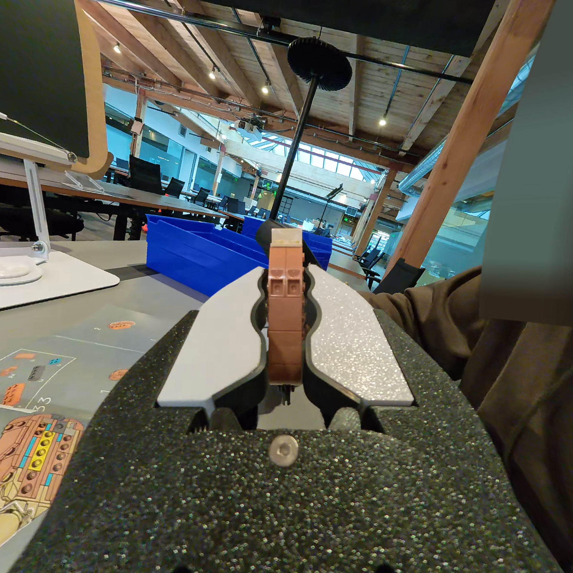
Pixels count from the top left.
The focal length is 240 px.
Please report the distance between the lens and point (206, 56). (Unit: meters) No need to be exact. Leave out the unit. 4.5
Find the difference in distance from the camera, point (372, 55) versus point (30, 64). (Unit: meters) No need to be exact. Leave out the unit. 2.9
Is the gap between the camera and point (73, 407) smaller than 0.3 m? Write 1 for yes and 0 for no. 1
